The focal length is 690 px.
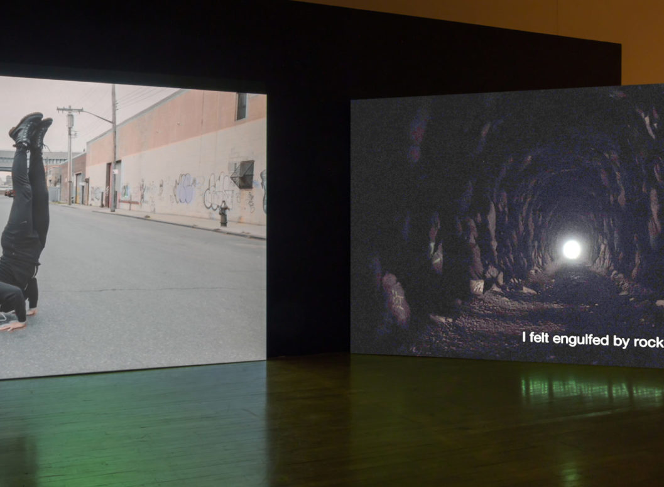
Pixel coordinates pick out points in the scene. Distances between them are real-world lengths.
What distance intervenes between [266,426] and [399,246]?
2265 millimetres

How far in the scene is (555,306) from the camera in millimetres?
5426

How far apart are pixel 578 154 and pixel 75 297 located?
13.9ft

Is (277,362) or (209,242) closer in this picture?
(277,362)

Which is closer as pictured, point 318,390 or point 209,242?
point 318,390

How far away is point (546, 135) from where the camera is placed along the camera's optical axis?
5.43 meters

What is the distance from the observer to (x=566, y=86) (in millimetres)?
6753

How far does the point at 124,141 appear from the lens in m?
6.36

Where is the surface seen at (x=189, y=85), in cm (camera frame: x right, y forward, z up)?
(-110, 522, 122)

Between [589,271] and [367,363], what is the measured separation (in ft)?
6.05

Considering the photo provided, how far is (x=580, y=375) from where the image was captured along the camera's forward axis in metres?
5.14

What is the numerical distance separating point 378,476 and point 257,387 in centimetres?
171

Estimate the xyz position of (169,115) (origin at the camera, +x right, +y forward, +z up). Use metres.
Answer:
(-1.62, 6.73, 1.27)

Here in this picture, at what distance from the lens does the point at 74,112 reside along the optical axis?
532 cm

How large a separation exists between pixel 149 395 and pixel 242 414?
2.43ft

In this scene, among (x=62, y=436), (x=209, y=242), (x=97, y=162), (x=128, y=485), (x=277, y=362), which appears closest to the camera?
(x=128, y=485)

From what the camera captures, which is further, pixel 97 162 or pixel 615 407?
pixel 97 162

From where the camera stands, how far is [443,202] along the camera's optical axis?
18.2 ft

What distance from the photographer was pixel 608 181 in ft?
17.5

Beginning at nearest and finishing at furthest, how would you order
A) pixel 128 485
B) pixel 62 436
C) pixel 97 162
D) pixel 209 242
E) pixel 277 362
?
pixel 128 485 → pixel 62 436 → pixel 277 362 → pixel 97 162 → pixel 209 242

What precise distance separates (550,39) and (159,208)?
16.1ft

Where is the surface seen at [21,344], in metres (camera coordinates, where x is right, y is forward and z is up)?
(-2.33, 5.03, -0.76)

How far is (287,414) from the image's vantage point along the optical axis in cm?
402
